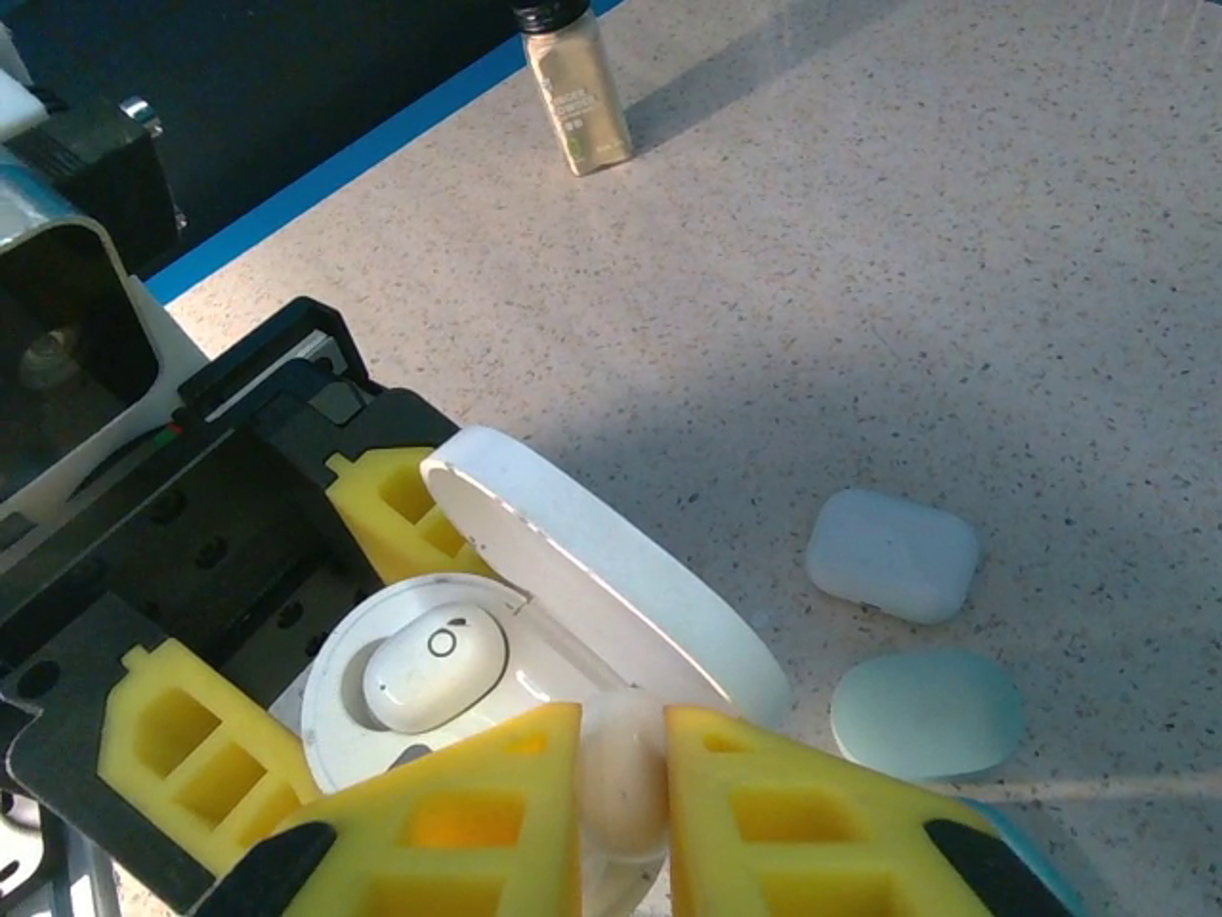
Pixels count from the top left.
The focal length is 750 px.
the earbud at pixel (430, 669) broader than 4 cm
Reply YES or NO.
NO

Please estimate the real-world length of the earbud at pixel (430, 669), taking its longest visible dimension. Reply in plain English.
Measured along its longest side, the earbud at pixel (430, 669) is about 2.1 cm.

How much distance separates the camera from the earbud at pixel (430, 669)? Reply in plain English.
The earbud at pixel (430, 669) has a depth from the camera of 10.5 cm.

